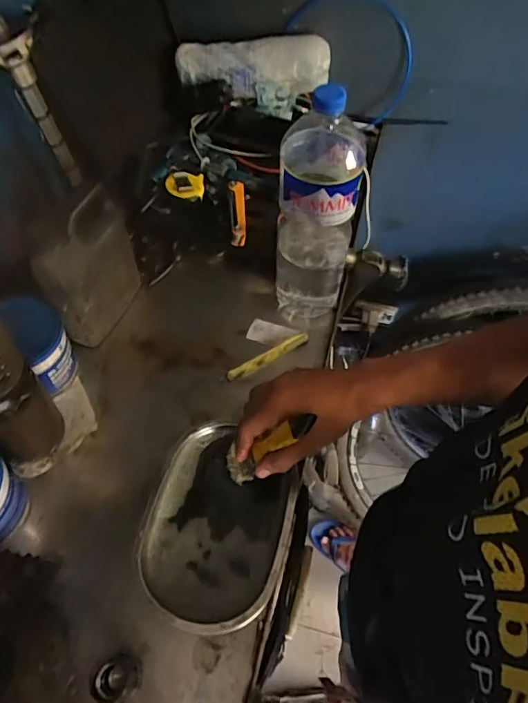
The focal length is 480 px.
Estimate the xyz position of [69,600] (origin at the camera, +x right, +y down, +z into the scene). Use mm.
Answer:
(-203, 260, 500)

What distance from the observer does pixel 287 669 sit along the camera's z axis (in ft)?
3.79

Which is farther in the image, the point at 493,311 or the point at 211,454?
the point at 493,311

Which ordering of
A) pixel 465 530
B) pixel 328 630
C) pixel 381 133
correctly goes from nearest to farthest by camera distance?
1. pixel 465 530
2. pixel 381 133
3. pixel 328 630

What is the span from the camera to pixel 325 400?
473 mm

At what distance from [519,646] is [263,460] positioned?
0.916 ft

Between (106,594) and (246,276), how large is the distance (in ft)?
1.47

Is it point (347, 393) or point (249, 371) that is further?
point (249, 371)

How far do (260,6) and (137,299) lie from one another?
56.3 centimetres

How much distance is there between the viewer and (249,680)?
18.21 inches

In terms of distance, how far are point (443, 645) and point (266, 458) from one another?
0.725 ft

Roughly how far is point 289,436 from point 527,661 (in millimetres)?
254

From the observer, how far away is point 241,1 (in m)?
0.83

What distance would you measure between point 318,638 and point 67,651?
0.90m

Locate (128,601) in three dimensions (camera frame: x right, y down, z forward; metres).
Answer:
(-0.144, 0.266, 0.510)

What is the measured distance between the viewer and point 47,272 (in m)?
0.53

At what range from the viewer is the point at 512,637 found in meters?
0.26

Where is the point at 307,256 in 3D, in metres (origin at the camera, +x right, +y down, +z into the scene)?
(0.059, -0.131, 0.660)

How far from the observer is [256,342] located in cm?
67.1

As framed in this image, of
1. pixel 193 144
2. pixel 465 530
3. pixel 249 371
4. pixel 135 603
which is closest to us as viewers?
pixel 465 530

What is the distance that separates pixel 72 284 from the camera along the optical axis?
55.3 cm

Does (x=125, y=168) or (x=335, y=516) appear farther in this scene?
(x=335, y=516)

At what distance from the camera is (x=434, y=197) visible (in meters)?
0.98
